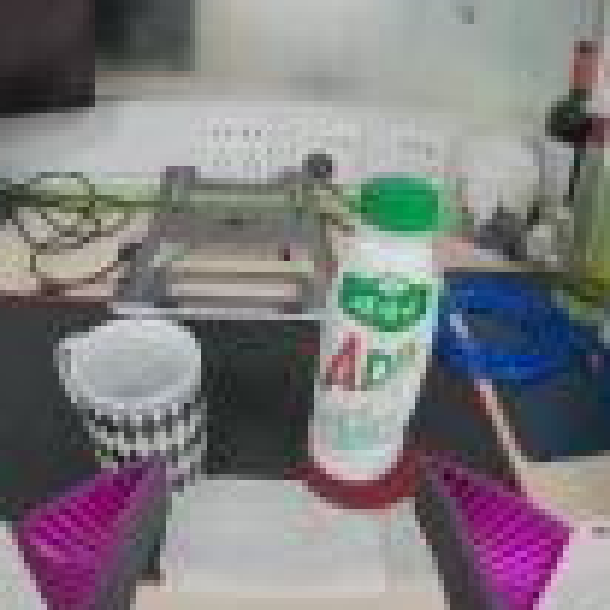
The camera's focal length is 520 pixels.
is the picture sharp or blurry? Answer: blurry
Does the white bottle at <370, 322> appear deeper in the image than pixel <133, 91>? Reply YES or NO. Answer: NO
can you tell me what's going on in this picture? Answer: a gripper is reaching over a cluttered desk with a patterned mug, a drink bottle, a grey stand and some cables on it.
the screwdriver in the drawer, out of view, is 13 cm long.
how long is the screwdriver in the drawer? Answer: the screwdriver in the drawer is 13 cm long.
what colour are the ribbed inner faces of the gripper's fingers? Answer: bright purple-magenta
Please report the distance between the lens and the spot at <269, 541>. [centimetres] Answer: 29.9 cm
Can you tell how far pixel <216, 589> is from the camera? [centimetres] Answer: 26.9 cm
